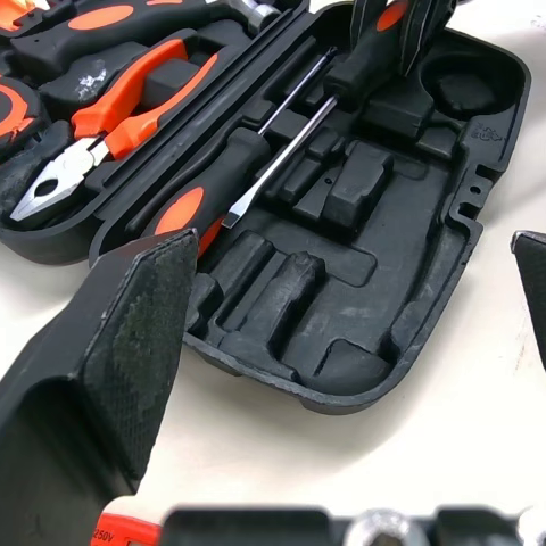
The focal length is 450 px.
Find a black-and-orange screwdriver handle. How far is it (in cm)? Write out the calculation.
Position in the image: (370, 65)
Opposite edges: (358, 40), (394, 72)
Size in the image = sqrt((394 - 358)**2 + (72 - 40)**2) = 48 px
Actual size ~ 2.6 cm
Distance = focal length * actual size / size in the image = 450 * 2.6 / 48 = 24.4 cm
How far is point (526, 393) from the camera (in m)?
0.188
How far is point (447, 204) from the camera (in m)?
0.211
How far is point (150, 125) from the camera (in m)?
0.220
